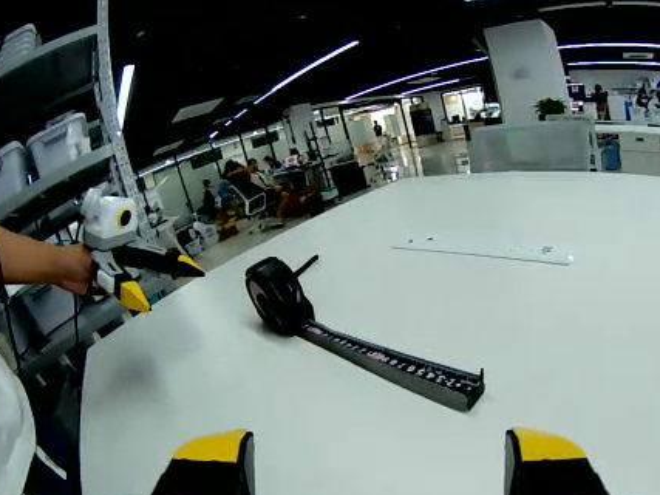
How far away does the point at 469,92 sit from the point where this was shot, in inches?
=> Approx. 189.1 inches
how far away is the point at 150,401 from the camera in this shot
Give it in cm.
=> Approx. 32.8 centimetres
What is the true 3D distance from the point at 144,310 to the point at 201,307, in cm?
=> Approx. 25.6 centimetres
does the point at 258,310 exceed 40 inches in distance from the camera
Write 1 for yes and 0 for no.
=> 0
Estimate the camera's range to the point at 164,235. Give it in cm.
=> Approx. 409.1 centimetres
